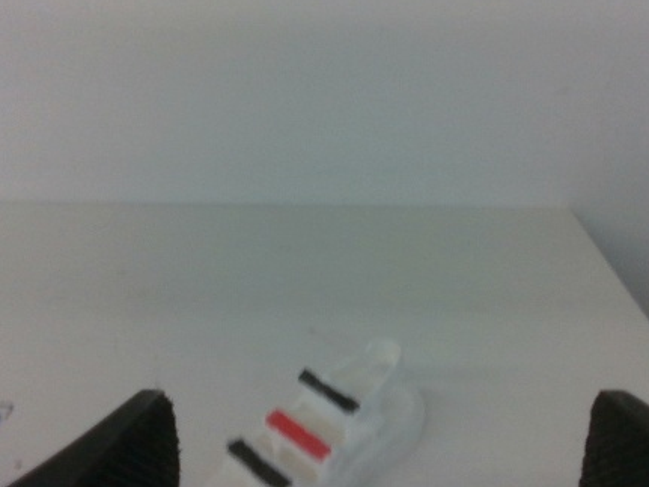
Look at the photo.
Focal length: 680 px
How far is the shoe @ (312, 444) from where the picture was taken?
The shoe @ (312, 444) sits 31.1cm from the camera.
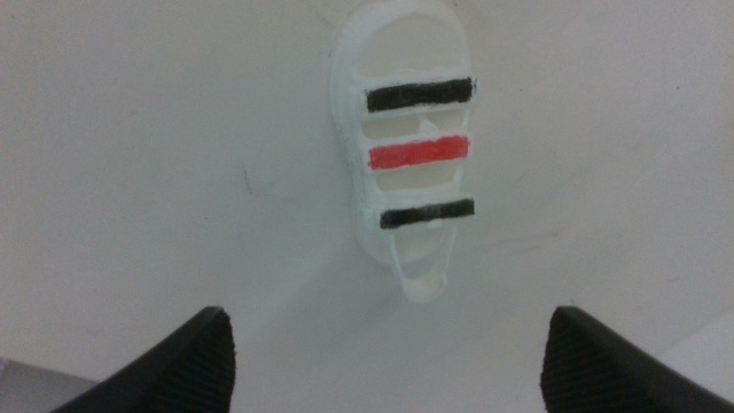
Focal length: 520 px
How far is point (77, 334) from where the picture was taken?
Point (77, 334) sits 26.1cm from the camera.
